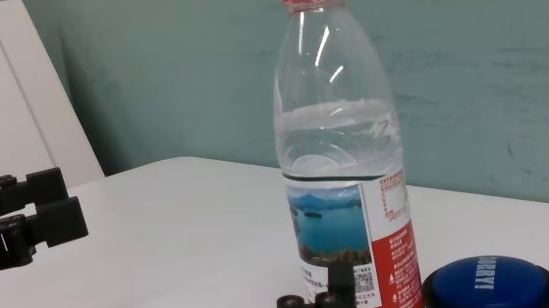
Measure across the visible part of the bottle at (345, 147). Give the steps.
True size ≈ 6.1 cm
Edges: (278, 157), (401, 140)
Size in pixels = √((401 − 278)² + (157 − 140)²) = 124 px
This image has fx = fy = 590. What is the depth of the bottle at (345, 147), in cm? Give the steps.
Distance from the camera = focal length × true size / size in pixels = 590 × 6.1 / 124 = 29.0 cm
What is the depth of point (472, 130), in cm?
57.9
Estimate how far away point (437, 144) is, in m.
0.615
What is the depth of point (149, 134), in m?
1.080
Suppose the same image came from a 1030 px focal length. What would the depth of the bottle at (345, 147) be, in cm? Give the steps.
Distance from the camera = focal length × true size / size in pixels = 1030 × 6.1 / 124 = 50.7 cm
